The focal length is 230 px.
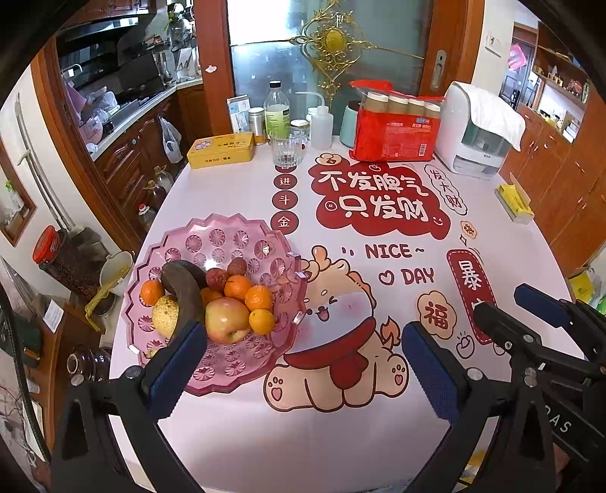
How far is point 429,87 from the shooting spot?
527 mm

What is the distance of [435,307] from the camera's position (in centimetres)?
34.5

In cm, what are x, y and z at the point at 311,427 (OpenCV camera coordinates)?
(1.2, 22.3, 24.6)

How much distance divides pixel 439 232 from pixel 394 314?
9.20 inches

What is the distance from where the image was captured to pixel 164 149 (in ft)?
4.653

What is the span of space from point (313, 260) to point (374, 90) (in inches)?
17.43

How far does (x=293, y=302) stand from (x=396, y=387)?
0.194m

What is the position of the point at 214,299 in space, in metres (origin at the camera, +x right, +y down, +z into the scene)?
(-0.124, 0.060, 0.312)

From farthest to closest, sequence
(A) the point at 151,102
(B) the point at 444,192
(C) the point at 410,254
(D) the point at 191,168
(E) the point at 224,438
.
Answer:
(A) the point at 151,102
(D) the point at 191,168
(B) the point at 444,192
(C) the point at 410,254
(E) the point at 224,438

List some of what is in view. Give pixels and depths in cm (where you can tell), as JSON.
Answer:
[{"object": "white appliance", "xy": [477, 132], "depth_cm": 45.6}, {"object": "red-yellow apple", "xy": [227, 319], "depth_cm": 26.9}, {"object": "glass", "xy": [287, 148]}, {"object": "pink plastic fruit bowl", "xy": [211, 234], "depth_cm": 36.9}, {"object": "yellow tin", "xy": [221, 149], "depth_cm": 54.5}, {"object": "dark overripe banana", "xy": [182, 288], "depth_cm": 26.7}]

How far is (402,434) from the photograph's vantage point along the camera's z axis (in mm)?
232

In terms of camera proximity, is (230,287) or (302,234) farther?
(302,234)

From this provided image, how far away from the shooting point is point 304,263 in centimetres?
39.5

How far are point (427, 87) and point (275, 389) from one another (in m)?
0.892

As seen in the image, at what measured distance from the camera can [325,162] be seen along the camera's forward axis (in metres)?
0.580

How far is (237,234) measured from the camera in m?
0.368

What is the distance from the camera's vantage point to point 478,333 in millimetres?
311

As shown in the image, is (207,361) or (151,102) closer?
(207,361)
